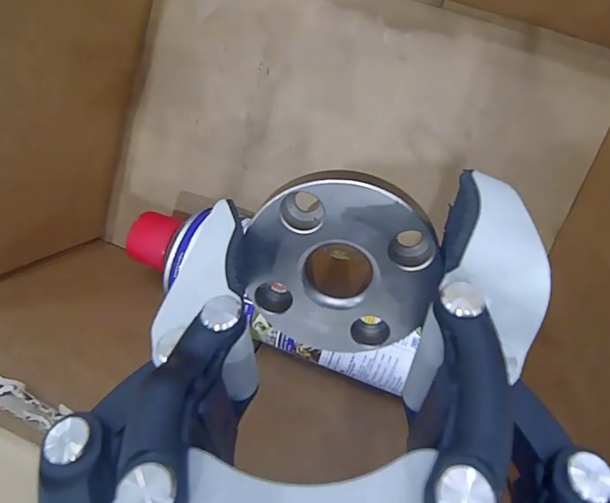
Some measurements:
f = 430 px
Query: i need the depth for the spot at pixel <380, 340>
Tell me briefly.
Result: Roughly 11.5 cm from the viewpoint.
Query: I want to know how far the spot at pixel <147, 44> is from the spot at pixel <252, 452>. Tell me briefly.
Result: Estimated: 24.8 cm.
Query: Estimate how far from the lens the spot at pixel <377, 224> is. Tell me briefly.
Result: Estimated at 10.3 cm.
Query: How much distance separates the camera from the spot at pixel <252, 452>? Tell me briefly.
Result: The depth is 18.4 cm.
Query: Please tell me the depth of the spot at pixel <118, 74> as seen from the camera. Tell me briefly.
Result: It's roughly 25.9 cm from the lens.
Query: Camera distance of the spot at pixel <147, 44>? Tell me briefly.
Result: It's roughly 26.7 cm from the lens.
